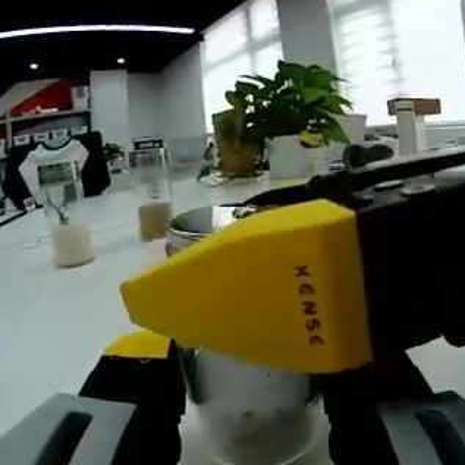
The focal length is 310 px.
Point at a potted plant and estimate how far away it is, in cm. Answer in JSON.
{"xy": [286, 106], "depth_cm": 87.0}
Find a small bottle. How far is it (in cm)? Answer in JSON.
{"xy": [150, 162], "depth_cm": 39.3}
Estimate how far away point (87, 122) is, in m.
4.44
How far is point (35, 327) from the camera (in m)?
0.18
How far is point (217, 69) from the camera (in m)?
4.01
